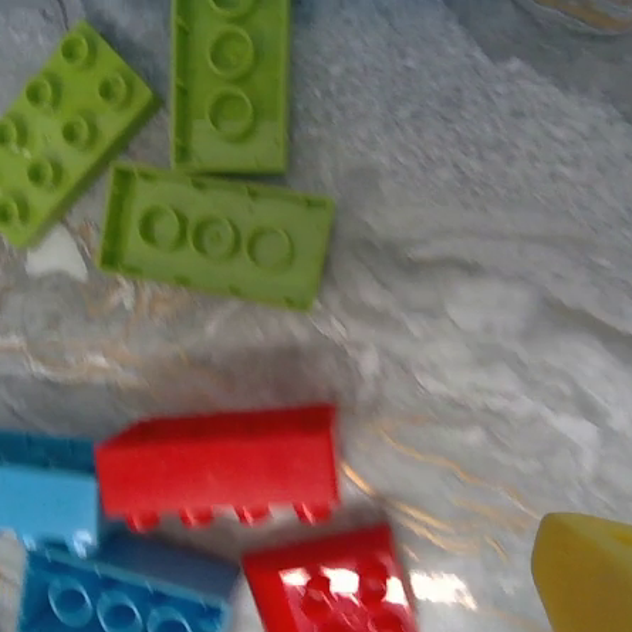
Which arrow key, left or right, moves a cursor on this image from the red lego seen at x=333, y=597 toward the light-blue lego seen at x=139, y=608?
left
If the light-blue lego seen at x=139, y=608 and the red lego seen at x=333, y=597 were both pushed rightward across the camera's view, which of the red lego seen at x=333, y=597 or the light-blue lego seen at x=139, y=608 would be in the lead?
the red lego
